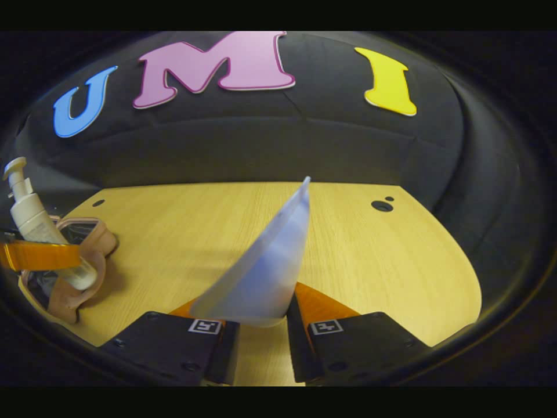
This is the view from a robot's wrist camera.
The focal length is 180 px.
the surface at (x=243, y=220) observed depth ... 307 millimeters
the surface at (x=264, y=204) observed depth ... 358 millimeters
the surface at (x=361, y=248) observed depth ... 246 millimeters
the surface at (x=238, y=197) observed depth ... 383 millimeters
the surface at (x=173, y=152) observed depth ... 385 millimeters
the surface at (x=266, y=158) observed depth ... 428 millimeters
